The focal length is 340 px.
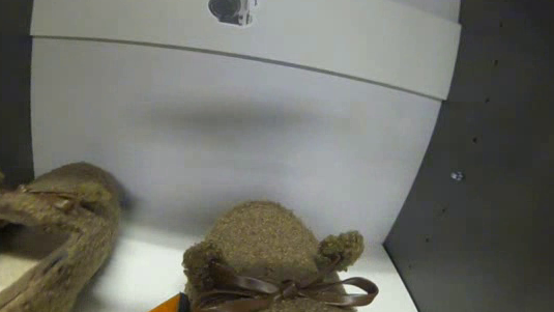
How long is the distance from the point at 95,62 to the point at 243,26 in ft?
0.37

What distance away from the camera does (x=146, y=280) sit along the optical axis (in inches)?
8.24

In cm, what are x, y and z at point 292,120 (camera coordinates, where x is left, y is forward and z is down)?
(-1.2, 24.9, -2.9)

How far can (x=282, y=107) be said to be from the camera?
24.5 cm

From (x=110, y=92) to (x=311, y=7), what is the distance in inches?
6.47

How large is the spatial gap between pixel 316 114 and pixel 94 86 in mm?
168

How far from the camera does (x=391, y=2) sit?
0.727ft

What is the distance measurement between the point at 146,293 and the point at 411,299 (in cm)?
20.2

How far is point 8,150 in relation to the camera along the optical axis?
205 millimetres

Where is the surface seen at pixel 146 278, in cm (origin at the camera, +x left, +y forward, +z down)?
(8.7, 21.1, 10.0)

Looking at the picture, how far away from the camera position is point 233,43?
224mm

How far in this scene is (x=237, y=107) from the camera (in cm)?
24.2

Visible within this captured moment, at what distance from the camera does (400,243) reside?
0.28m

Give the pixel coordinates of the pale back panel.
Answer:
[235, 132]

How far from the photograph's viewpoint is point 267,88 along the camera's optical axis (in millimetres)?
238
